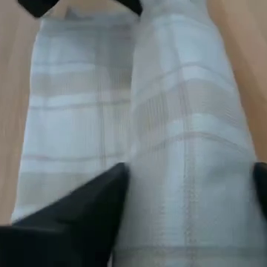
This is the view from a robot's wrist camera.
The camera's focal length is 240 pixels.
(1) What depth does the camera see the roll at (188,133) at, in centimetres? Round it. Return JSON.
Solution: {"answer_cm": 10}
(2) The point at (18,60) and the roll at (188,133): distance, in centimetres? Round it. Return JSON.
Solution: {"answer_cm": 21}
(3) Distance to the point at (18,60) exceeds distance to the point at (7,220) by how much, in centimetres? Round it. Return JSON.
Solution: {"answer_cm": 8}
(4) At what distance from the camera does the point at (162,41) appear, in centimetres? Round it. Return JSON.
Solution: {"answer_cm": 14}
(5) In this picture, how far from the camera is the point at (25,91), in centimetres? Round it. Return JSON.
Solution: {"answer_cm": 22}
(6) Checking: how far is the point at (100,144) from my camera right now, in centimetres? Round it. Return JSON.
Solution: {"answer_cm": 17}
